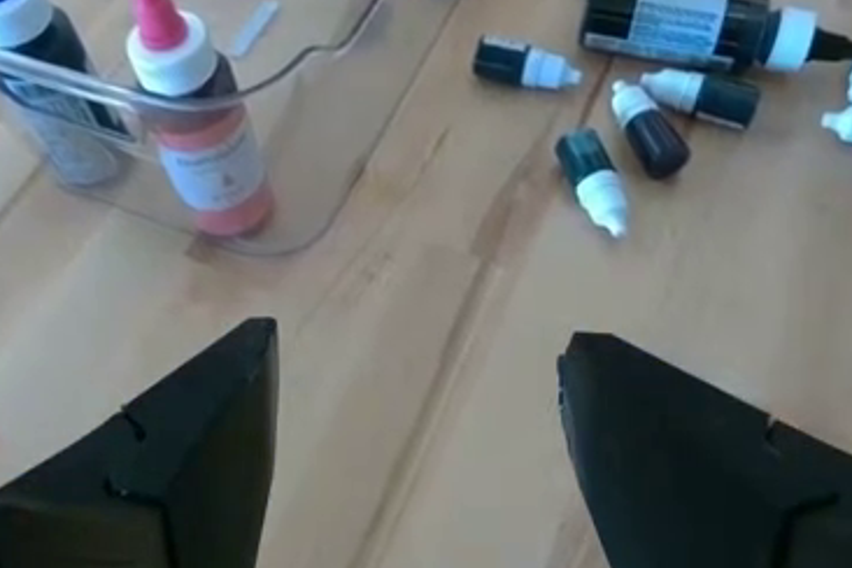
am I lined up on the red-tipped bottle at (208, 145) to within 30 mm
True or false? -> False
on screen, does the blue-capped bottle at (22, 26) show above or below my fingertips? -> Above
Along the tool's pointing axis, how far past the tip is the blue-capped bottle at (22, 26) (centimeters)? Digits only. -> 18.1
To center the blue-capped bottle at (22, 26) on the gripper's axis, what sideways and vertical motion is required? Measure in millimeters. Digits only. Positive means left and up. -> +132, +30
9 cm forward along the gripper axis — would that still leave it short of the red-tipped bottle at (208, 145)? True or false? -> True
